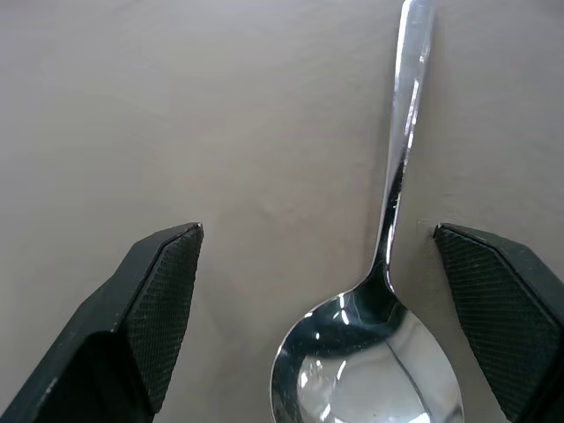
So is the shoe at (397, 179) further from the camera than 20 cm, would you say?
I can't find the shoe in this picture.

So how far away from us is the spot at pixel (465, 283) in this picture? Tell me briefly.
Depth: 8.5 cm.

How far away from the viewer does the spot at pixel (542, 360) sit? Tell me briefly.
Close to 6.1 cm.

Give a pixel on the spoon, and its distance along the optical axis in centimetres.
(389, 290), 9.6 cm

